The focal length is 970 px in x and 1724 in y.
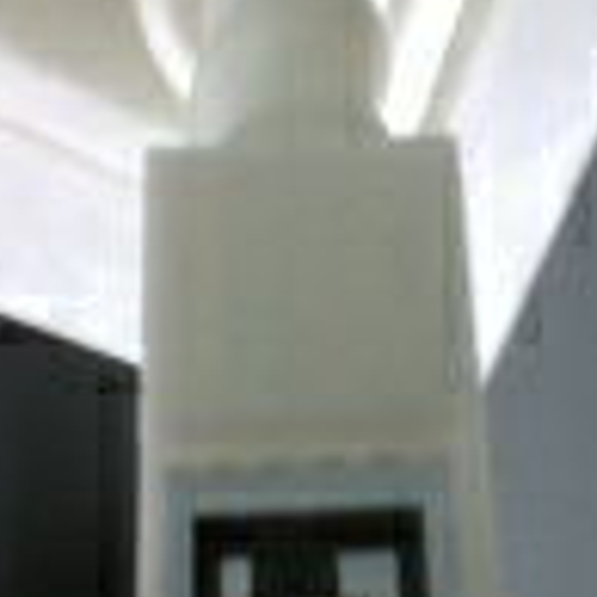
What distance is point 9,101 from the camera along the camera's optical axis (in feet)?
0.429

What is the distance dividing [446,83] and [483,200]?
0.014 meters

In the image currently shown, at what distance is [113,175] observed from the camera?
13.6 cm

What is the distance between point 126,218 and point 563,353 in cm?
10.0

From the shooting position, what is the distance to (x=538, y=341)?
198 millimetres

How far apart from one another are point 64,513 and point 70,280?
0.076 metres

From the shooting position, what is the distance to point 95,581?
0.222 metres

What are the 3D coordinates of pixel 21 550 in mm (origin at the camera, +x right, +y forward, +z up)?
(-63, 216, -32)

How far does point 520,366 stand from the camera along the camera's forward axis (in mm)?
201

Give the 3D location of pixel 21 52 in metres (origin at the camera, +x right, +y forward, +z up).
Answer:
(-0.037, 0.129, 0.018)

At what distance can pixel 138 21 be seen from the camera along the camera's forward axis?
14.0cm

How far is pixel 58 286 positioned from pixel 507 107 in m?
0.066

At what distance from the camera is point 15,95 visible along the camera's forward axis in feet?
0.428

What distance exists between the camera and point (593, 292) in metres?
0.194

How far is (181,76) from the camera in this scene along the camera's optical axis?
0.132 m

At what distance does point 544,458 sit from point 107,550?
0.320 feet

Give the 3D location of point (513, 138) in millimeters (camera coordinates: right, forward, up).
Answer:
(30, 136, 12)
